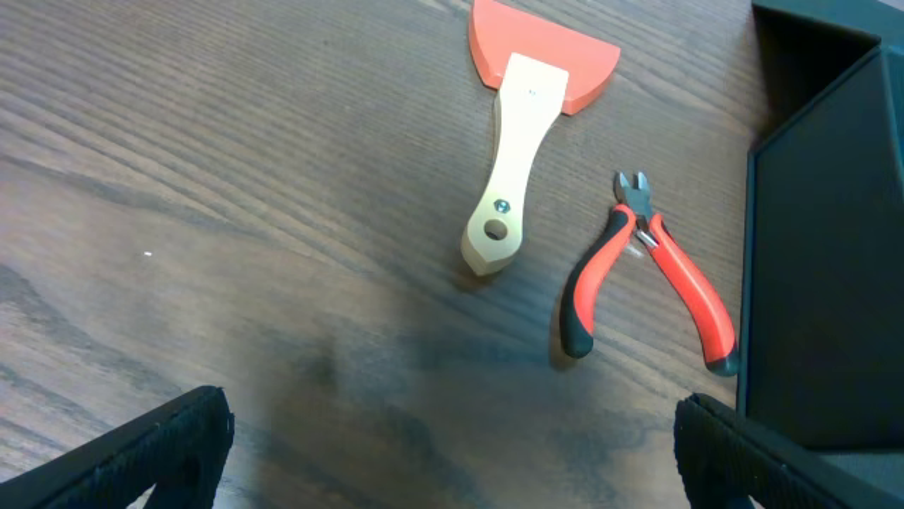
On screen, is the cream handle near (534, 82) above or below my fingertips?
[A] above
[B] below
[A]
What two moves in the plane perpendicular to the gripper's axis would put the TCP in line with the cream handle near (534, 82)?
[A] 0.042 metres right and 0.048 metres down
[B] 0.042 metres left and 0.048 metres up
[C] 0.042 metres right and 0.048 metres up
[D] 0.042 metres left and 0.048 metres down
[C]
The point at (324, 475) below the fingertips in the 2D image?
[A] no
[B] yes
[B]
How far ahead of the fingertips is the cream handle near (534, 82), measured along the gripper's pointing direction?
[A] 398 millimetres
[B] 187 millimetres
[B]
